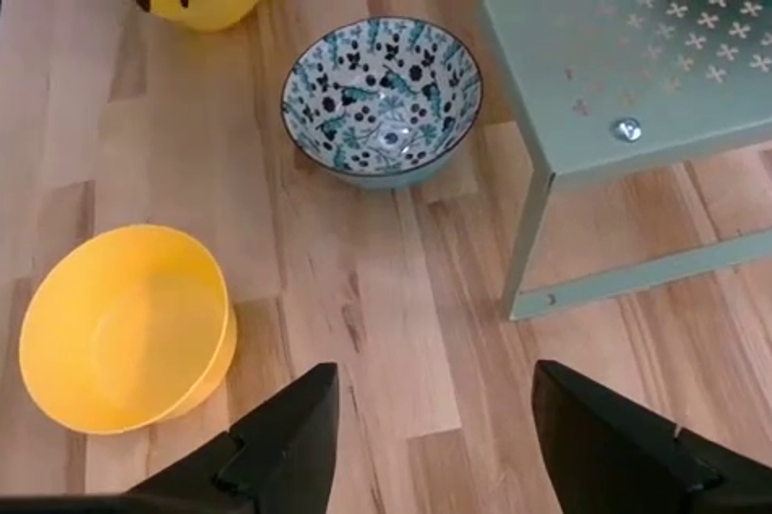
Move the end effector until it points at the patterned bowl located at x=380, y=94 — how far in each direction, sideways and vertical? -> 1.9cm to the left, 5.7cm up
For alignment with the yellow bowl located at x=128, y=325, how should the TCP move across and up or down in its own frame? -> 17.7cm to the left, 8.0cm down
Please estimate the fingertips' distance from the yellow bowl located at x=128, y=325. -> ~28.4cm
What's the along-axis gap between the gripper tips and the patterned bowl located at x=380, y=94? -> ~28.9cm
